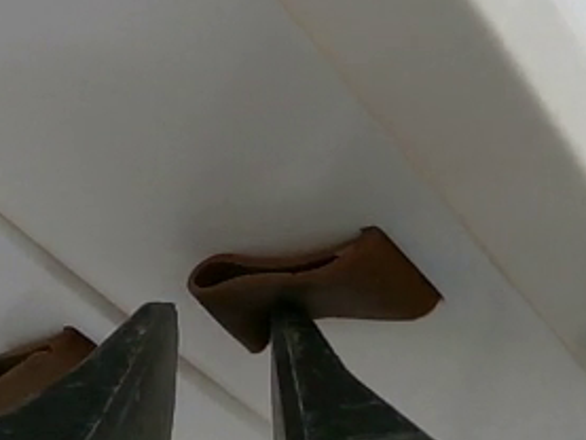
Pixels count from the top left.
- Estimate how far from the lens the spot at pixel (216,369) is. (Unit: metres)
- 0.169 metres.
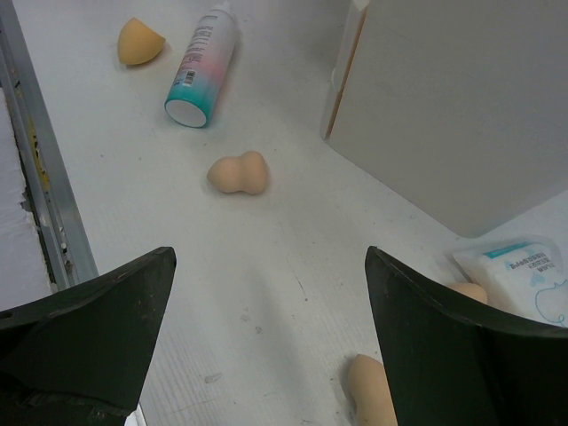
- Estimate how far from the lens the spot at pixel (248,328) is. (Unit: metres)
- 0.293 metres.
